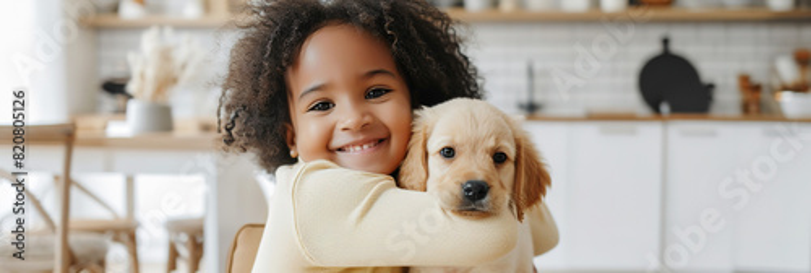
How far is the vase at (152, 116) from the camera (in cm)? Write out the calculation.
Edge pixels: (126, 116), (172, 116)
True span ≈ 18.5 cm
Span in the image = 172 - 126 = 46 px
Focal length ≈ 670 px
Distance = focal length · true span / span in the image = 670 · 18.5 / 46 = 269.5 cm
